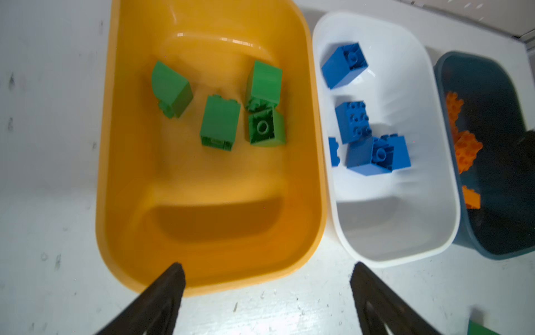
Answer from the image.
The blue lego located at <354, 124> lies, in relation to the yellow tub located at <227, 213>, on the right side of it in the image.
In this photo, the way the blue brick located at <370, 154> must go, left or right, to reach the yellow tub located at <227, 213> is left.
